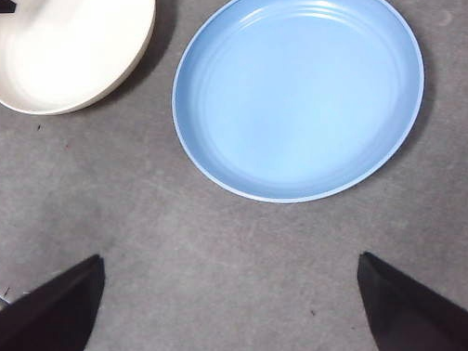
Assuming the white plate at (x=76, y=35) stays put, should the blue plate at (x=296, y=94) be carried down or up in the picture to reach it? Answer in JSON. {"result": "up"}
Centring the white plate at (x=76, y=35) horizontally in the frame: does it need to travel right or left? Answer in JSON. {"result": "right"}
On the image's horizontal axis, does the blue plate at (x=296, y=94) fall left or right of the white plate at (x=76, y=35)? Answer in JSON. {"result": "right"}
